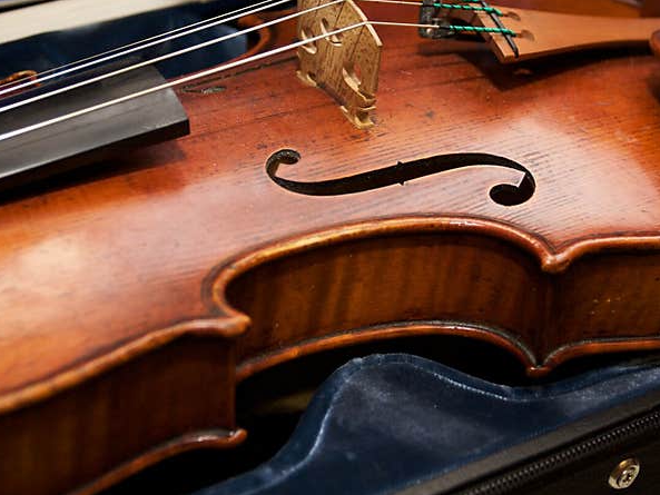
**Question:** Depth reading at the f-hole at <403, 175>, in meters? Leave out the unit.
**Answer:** 0.353

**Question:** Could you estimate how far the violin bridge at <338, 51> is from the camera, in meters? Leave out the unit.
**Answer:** 0.365

